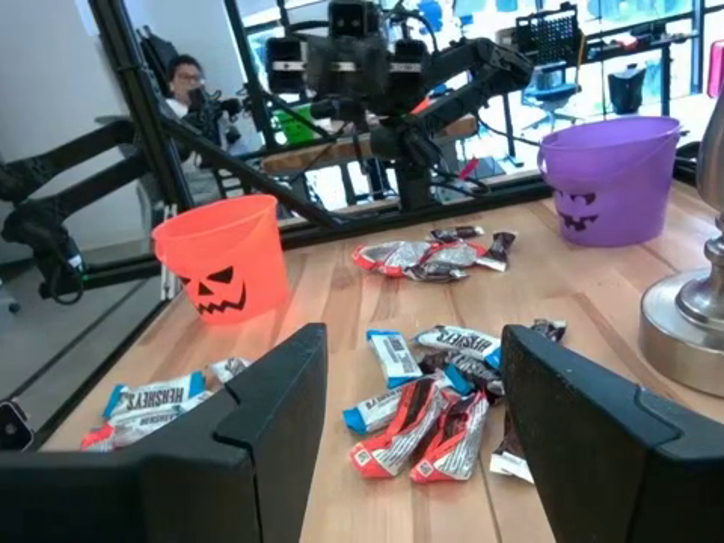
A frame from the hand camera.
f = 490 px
Question: The orange basket seen at (217, 243) or the candy seen at (451, 454), which one is longer in real life?
Answer: orange basket

Question: To get the candy seen at (451, 454) over to the orange basket seen at (217, 243), would it have to move closer to the camera or farther from the camera?
Answer: farther

Question: With the purple basket seen at (605, 160) as reference, answer right or left: where is the orange basket seen at (217, 243) in the image?
Answer: left

Question: If the purple basket seen at (605, 160) marks the destination, how far should the candy seen at (451, 454) travel left/right, up/down and forward/back as the camera sees it? Report lengths in metres.
Answer: 0.183 right; 0.220 up; 0.198 forward

